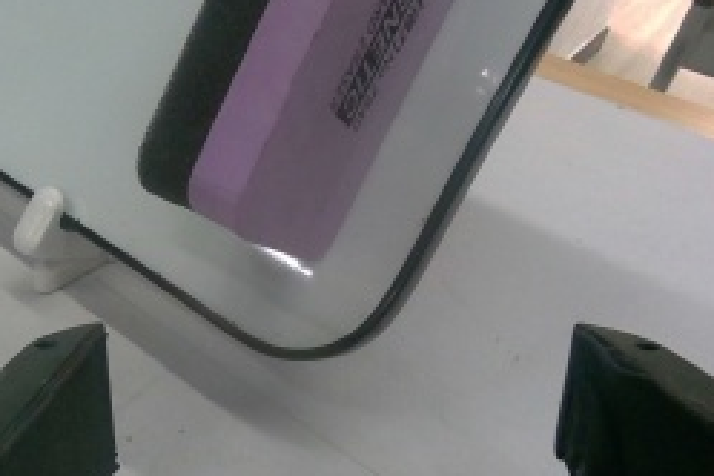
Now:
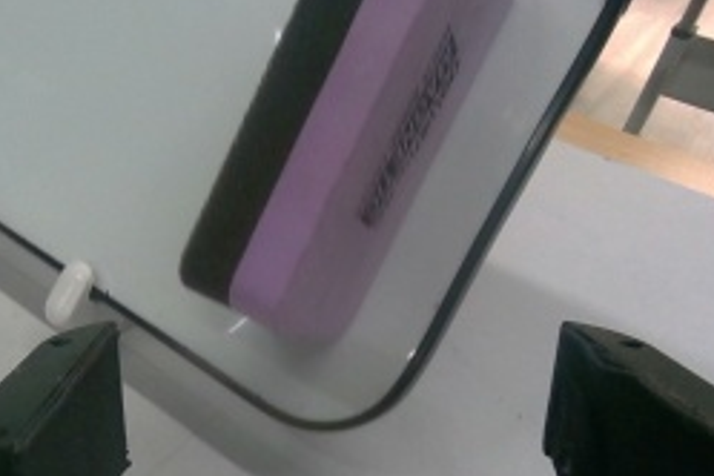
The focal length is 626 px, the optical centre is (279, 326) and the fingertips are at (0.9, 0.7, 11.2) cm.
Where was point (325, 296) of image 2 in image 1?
[297, 201]
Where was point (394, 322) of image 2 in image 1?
[377, 241]
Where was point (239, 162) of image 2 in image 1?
[200, 43]
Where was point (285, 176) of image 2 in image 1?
[249, 55]
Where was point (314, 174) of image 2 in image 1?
[281, 51]
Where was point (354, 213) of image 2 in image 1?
[328, 104]
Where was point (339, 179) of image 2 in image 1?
[309, 54]
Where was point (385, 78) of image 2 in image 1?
out of view
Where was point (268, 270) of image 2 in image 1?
[229, 161]
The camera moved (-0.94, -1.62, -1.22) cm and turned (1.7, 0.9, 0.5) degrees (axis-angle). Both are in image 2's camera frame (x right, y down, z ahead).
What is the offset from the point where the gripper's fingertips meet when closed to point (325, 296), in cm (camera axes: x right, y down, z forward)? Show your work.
In image 1: (297, 201)
Lens distortion: small
Corrected for the turn = (297, 201) rotated by (-1.7, -0.9, -0.5) degrees = (286, 220)
Parallax in y = 220 − 296 = -76 px
Pixels from centre = 220 − 326 = -106 px
Depth = (focal length × move down − pixels from centre × move ahead) / parallax = (626 × (-1.62) − (-106) × (-1.22)) / (-76) = (-1014.12 − 129.32) / (-76) = -1143.44 / (-76) = 15.0 cm
Right of the camera = (x − centre x) × depth / focal length = (325 − 279) × 15.0 / 626 = 1.1 cm
Down from the camera = (y − centre y) × depth / focal length = (296 − 326) × 15.0 / 626 = -0.7 cm
From the fingertips = (right, down, depth) − fingertips = (1.1, -0.7, 15.0) − (0.9, 0.7, 11.2) = (0.2, -1.4, 3.8) cm
Would the fingertips close on that exact spot? no
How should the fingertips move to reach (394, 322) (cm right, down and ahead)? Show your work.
In image 1: (377, 241)
Lens distortion: small
Corrected for the turn = (377, 241) rotated by (-1.7, -0.9, -0.5) degrees = (366, 259)
Parallax in y = 259 − 322 = -63 px
Pixels from centre = 259 − 326 = -67 px
Depth = (focal length × move down − pixels from centre × move ahead) / parallax = (626 × (-1.62) − (-67) × (-1.22)) / (-63) = (-1014.12 − 81.74) / (-63) = -1095.86 / (-63) = 17.4 cm
Right of the camera = (x − centre x) × depth / focal length = (394 − 279) × 17.4 / 626 = 3.2 cm
Down from the camera = (y − centre y) × depth / focal length = (322 − 326) × 17.4 / 626 = -0.1 cm
From the fingertips = (right, down, depth) − fingertips = (3.2, -0.1, 17.4) − (0.9, 0.7, 11.2) = (2.3, -0.8, 6.2) cm
Would the fingertips close on that exact spot? no
